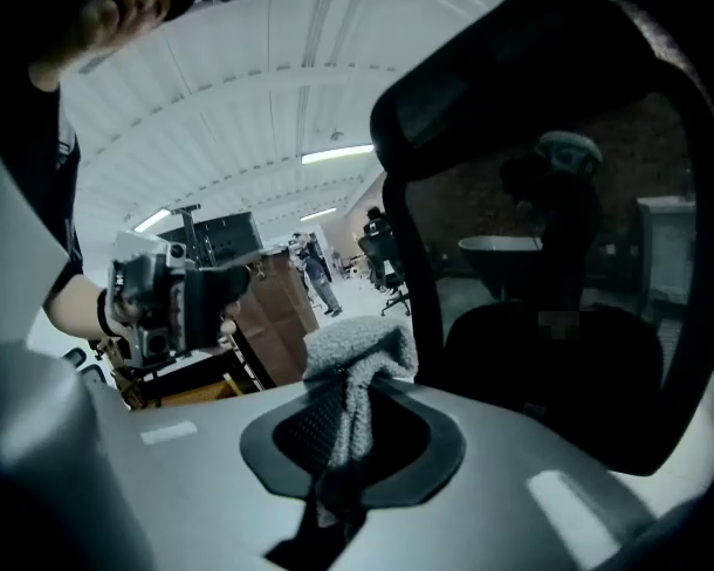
Out of pixel (227,385) and pixel (228,226), which is closer in?
Answer:
Pixel (227,385).
Out of pixel (265,139) and pixel (221,184), which is closer in?
Answer:
Pixel (265,139).
Out of pixel (302,146) and pixel (434,227), which is closer in?
Answer:
Pixel (434,227).
Estimate the camera's range to pixel (279,165). Answer in m.
Answer:
~2.50m.
